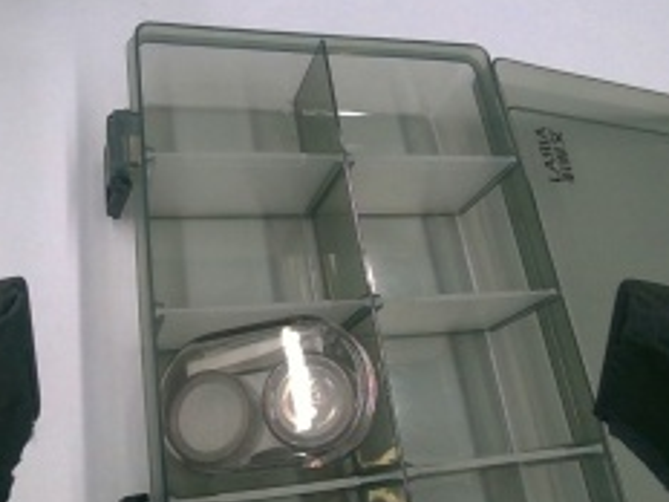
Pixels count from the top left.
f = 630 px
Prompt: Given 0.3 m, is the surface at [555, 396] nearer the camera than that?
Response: Yes

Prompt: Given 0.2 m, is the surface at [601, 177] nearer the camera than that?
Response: No

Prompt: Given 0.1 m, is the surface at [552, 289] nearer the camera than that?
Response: No

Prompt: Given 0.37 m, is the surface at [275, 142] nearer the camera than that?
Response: Yes

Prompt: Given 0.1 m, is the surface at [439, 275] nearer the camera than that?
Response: No

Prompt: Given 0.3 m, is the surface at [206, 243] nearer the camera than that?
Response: Yes

